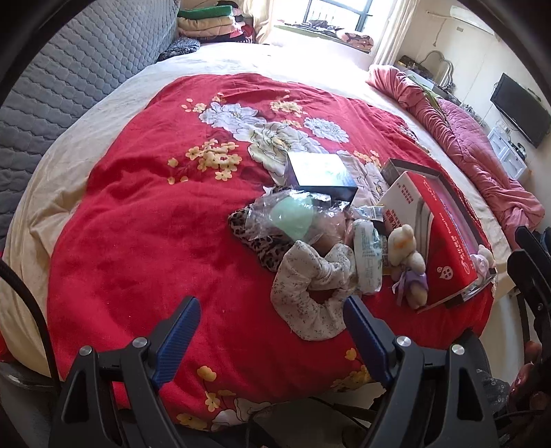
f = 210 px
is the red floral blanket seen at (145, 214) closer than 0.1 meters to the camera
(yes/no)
No
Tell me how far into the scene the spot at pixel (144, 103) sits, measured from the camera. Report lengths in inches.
Approx. 15.2 inches
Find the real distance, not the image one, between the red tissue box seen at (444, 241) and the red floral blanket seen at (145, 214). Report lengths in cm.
Approx. 36.2 centimeters
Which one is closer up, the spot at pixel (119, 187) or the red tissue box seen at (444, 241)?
The red tissue box seen at (444, 241)
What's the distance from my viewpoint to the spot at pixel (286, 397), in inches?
Approx. 7.2 inches
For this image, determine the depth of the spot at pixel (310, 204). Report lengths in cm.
Approx. 20.5 centimeters
